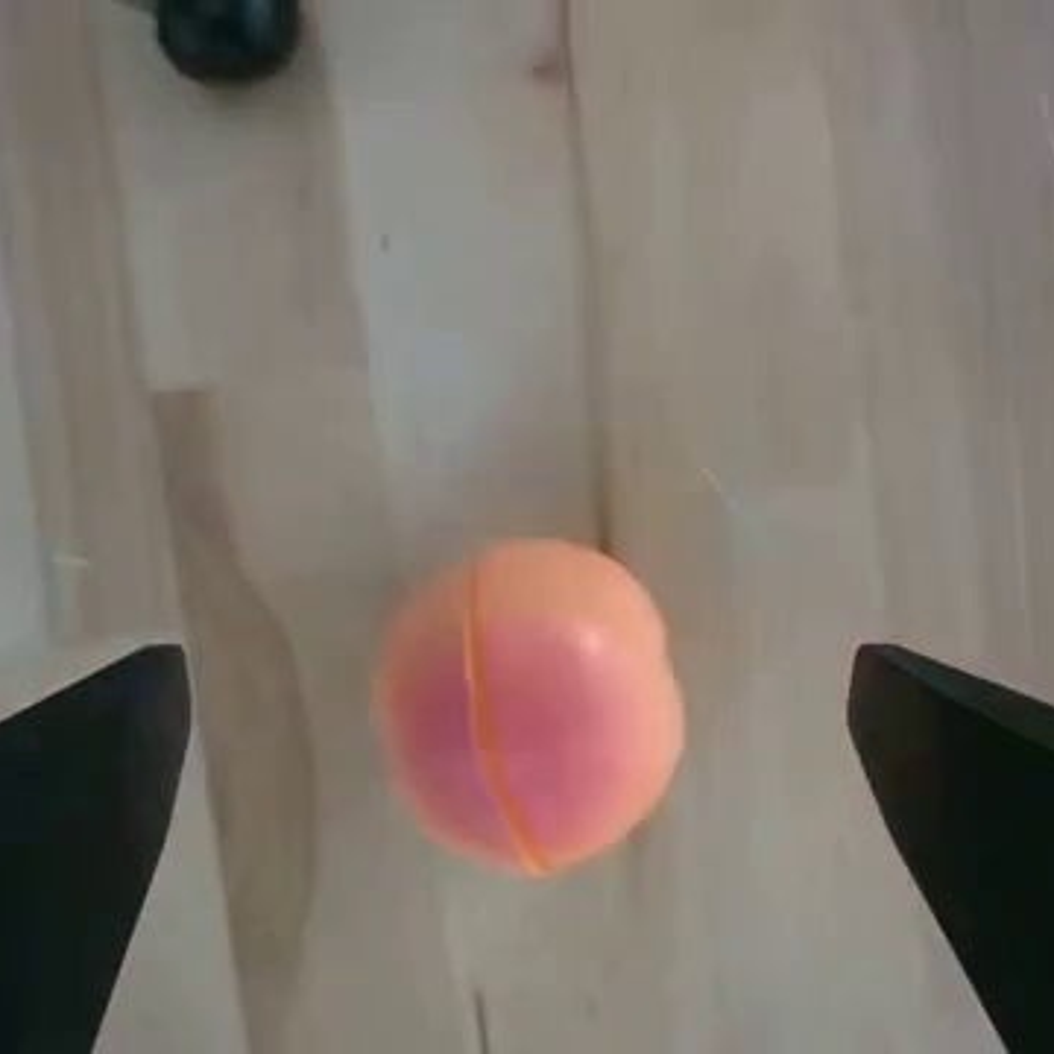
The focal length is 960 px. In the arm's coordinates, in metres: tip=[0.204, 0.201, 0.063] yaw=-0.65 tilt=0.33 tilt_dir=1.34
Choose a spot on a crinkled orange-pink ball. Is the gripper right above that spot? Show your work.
Crinkled orange-pink ball: pixel (525, 698)
Spot straight below the gripper: (563, 638)
Gap right in the picture ≈ -0.006 m
Gap up in the picture ≈ -0.008 m
Picture right, in the arm's axes = (cos(yaw), sin(yaw)) = (cos(-0.65), sin(-0.65)) = (0.796, -0.605)
Picture up, in the arm's axes = (-sin(yaw), cos(yaw)) = (0.605, 0.796)
Move = gap right * picture right + gap up * picture up = -0.006 * (0.796, -0.605) + (-0.008) * (0.605, 0.796) = (-0.010, -0.003) m
Target = tip + move = (0.204, 0.201) + (-0.010, -0.003) = (0.194, 0.198) m
Distance to move = sqrt((-0.010)^2 + (-0.003)^2) = 0.010 m
Lined up (within 0.02 m)? 0.010 < 0.02, so yes
